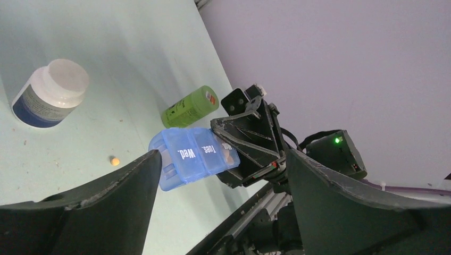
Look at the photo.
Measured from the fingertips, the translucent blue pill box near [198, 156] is 2.5 centimetres away.
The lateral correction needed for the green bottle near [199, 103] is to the left.
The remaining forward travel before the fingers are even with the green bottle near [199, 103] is 20.6 centimetres.
